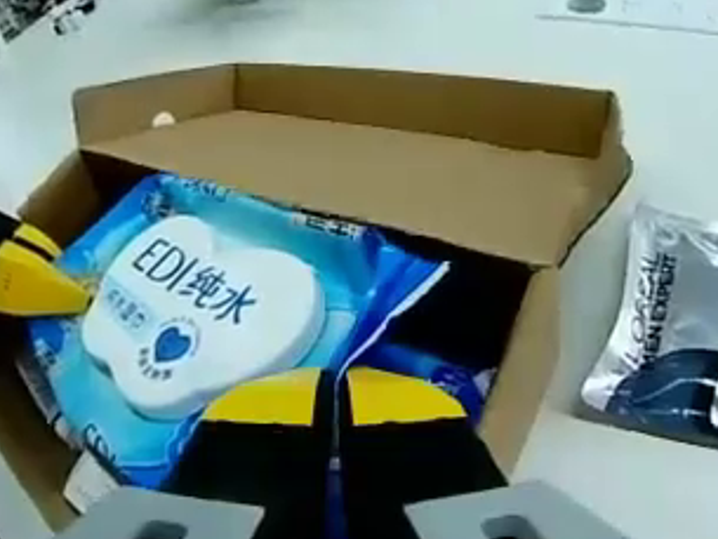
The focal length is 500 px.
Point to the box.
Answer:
(354, 125)

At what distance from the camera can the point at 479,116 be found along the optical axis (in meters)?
0.28

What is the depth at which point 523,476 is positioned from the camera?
0.618 feet

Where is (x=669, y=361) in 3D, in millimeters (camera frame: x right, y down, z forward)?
(137, 49, 190)

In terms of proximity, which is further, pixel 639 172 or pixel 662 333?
pixel 639 172

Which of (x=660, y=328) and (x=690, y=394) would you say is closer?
(x=690, y=394)

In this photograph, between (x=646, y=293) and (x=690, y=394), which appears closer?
(x=690, y=394)

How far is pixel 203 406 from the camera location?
0.469 ft

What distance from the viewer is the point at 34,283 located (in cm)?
17.8

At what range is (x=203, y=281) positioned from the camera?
17.1cm

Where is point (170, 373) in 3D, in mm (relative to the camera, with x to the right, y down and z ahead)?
(-59, 36, 150)

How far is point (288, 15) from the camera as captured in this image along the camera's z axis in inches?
21.49

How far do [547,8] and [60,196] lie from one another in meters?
0.44

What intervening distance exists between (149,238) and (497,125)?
0.674ft

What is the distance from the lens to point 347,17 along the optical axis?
0.49 m

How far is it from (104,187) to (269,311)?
20.9 centimetres

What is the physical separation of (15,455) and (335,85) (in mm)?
300

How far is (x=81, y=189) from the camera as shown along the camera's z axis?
0.29 metres
